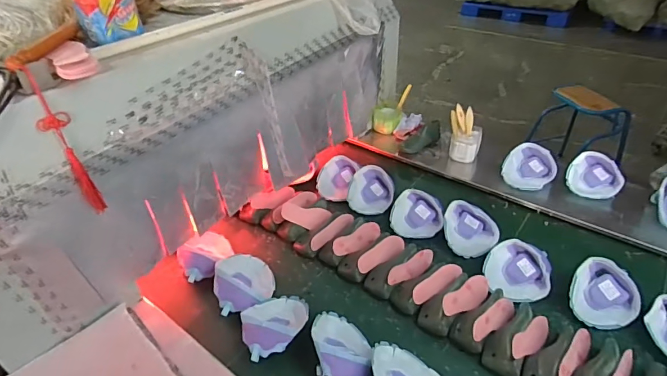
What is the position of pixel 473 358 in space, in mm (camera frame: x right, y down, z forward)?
(267, 324, 786)

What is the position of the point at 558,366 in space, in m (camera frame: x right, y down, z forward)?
(0.390, 0.308, 0.715)

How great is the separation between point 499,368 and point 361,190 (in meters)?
0.58

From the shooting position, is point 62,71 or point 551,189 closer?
point 62,71

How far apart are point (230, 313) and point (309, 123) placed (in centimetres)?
54.4

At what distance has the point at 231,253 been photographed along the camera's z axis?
3.297 feet

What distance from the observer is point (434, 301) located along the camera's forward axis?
83.3 cm

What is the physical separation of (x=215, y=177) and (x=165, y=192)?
119 millimetres

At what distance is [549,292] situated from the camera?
88.3 centimetres

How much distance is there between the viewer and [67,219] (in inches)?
27.24

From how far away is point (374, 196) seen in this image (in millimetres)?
1169

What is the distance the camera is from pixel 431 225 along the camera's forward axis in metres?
1.05

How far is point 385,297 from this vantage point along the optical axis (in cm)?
88.4

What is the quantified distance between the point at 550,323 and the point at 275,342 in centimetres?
56.4

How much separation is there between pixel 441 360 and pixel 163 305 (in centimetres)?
59.3

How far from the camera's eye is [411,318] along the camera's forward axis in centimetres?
85.5

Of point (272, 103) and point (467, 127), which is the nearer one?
point (272, 103)

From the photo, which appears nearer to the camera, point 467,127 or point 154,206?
point 154,206

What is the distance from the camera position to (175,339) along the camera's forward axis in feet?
2.57

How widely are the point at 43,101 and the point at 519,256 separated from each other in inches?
37.33

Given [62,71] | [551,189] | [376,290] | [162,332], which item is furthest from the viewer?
[551,189]

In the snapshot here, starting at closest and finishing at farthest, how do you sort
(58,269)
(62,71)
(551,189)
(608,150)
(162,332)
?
(62,71), (58,269), (162,332), (551,189), (608,150)

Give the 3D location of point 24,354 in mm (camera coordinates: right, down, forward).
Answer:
(-535, 288, 715)
